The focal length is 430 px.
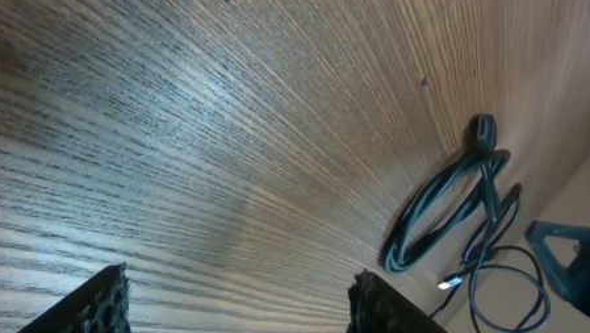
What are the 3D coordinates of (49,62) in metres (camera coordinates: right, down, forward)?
(-0.050, -0.021, 0.080)

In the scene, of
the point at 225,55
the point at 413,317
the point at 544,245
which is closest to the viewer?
the point at 413,317

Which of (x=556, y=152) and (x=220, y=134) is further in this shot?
(x=556, y=152)

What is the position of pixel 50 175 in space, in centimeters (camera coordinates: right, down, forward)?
(-5.8, 0.2, 9.5)

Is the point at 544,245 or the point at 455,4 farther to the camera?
the point at 544,245

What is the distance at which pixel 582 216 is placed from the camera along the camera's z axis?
967 mm

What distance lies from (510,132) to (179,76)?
34.5 cm

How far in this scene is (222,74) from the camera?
0.115m

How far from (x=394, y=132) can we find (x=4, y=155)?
0.173 metres

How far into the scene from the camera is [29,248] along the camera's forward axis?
0.103m

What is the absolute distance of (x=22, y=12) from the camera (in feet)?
0.234

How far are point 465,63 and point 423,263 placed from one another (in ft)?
0.853

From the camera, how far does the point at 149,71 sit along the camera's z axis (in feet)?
0.321

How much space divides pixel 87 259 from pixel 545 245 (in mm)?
360

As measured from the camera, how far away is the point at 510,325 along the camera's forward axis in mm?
961

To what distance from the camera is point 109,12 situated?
8.3 centimetres

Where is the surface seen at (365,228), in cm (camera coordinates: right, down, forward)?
(4.2, 3.7, 26.9)

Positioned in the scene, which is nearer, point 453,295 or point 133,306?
point 133,306

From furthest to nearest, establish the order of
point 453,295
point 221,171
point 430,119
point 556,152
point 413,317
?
point 453,295 > point 556,152 > point 430,119 > point 221,171 > point 413,317

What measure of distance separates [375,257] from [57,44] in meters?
0.274

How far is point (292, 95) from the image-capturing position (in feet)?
0.466

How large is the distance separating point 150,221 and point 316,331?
9.02 inches

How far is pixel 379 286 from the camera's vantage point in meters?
0.089
